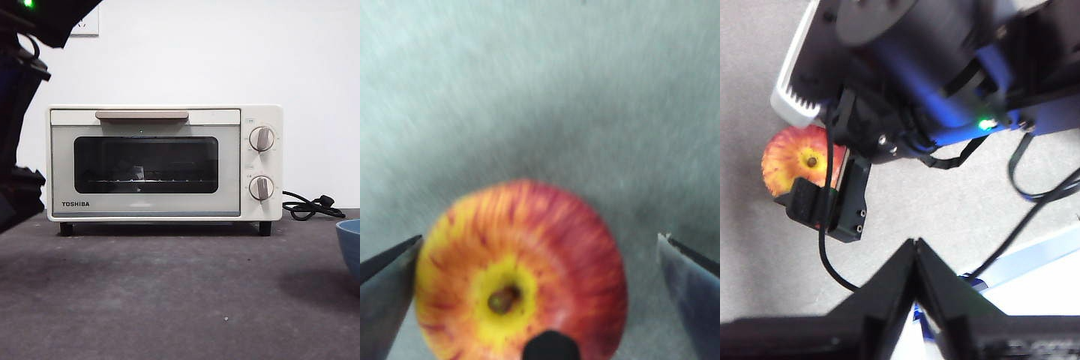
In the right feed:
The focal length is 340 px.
Would the apple at (793, 159) remain out ahead of the end effector after it moves 3 in forward? Answer yes or no.
Answer: yes
Lateral offset, tool tip to the apple at (793, 159)? Round it.
Answer: 4 in to the left
